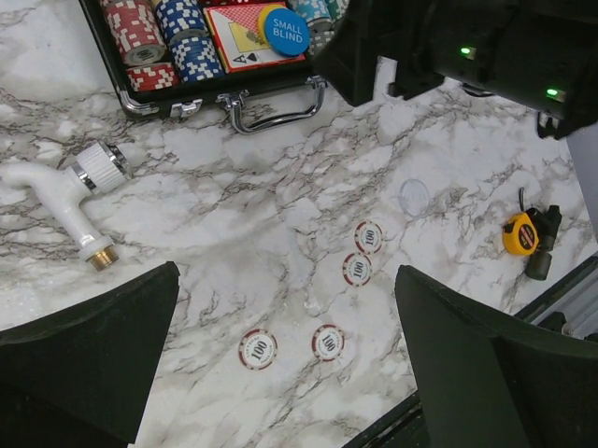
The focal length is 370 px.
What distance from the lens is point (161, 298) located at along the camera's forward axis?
0.134 m

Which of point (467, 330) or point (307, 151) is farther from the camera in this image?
point (307, 151)

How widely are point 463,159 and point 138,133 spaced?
0.439 m

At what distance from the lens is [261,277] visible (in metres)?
0.381

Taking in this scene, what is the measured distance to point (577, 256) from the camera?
64.8 cm

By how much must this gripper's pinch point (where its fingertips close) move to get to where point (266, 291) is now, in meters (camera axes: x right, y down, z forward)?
(-0.030, 0.047, 0.233)

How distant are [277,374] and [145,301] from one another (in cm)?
29.0

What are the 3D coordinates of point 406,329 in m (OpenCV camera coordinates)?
(0.039, 0.037, 0.134)

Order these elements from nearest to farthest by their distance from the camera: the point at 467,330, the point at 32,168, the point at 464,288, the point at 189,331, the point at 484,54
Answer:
the point at 467,330 → the point at 484,54 → the point at 32,168 → the point at 189,331 → the point at 464,288

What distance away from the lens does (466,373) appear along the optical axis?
0.087 metres

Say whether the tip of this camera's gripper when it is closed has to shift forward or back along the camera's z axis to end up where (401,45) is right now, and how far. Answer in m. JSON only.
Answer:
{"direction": "forward", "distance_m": 0.106}

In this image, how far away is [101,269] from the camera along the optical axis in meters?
0.301

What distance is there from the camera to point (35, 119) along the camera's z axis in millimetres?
305

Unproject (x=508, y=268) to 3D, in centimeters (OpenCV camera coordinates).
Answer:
(31.9, 6.1, 55.9)

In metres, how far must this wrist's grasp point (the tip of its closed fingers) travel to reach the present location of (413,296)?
0.051

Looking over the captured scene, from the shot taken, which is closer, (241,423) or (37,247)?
(37,247)

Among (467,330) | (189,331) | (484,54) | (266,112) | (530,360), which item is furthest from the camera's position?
(266,112)

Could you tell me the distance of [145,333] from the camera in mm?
120

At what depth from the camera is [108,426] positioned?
97 millimetres

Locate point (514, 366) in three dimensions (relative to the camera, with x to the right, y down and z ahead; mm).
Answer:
(40, 26, 69)

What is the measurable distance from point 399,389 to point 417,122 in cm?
35.0

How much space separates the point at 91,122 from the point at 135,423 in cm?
29.4

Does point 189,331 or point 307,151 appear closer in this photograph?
point 189,331

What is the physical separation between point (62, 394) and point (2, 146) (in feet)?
1.001

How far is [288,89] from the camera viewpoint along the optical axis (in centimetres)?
41.4

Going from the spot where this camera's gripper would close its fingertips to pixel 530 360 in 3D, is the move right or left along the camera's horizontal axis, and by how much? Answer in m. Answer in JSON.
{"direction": "right", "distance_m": 0.047}

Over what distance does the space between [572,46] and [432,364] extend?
18.6 centimetres
